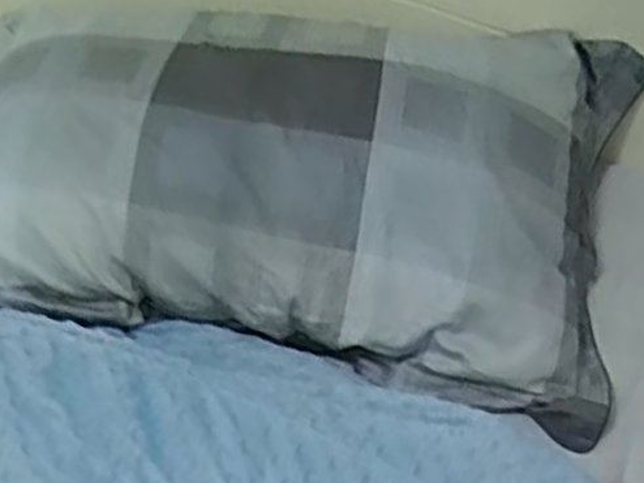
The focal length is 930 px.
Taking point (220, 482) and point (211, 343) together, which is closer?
point (220, 482)

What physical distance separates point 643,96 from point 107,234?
1.920 feet

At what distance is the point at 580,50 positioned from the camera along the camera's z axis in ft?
3.213

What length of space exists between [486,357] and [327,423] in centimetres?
18.8

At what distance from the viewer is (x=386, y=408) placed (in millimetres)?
737

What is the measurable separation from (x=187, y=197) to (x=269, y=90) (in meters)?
0.127

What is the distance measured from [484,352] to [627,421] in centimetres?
15.5

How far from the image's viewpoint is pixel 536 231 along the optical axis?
0.847m

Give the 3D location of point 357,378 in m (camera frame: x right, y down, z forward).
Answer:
(0.032, 0.123, 0.833)

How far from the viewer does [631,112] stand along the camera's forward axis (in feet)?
3.376

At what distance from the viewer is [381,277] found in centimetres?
81.9

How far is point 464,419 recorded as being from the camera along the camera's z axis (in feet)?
2.383

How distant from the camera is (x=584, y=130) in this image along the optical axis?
3.140 feet

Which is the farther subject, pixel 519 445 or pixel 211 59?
pixel 211 59

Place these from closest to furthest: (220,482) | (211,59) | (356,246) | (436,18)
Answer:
(220,482)
(356,246)
(211,59)
(436,18)

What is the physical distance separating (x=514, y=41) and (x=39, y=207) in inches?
19.61

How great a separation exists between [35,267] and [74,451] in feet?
0.681

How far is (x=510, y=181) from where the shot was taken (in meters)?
0.841

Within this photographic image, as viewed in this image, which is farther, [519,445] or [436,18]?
[436,18]

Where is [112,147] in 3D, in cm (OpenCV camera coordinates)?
(-18.5, -8.3, 84.5)

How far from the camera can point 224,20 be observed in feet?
3.194

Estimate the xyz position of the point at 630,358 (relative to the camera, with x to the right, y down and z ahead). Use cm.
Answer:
(30.9, 11.7, 90.9)

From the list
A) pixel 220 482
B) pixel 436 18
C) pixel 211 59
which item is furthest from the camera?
pixel 436 18
